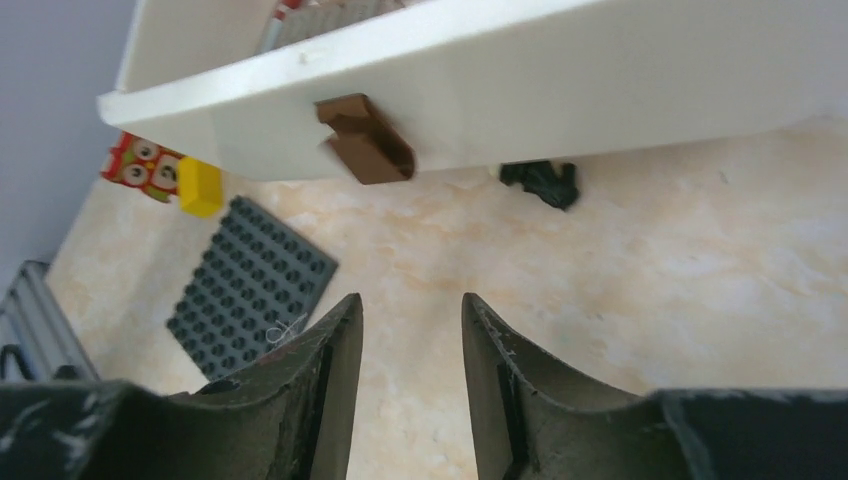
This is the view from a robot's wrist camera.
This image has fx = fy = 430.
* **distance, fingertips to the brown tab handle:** 2.2 inches
